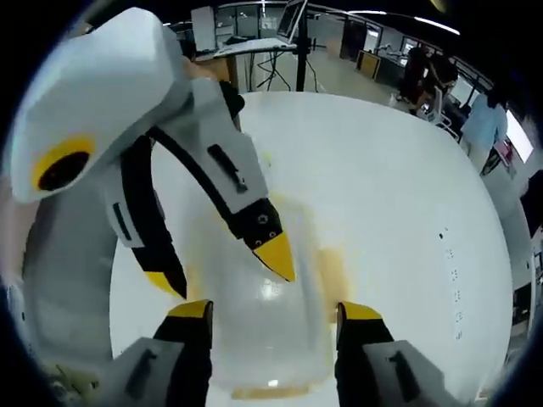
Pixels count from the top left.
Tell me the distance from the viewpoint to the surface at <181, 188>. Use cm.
Approx. 26.7 centimeters.
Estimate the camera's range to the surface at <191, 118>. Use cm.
Approx. 6.3 centimeters.
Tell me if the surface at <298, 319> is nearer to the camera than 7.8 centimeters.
No.
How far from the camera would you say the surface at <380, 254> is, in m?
Approx. 0.216 meters.
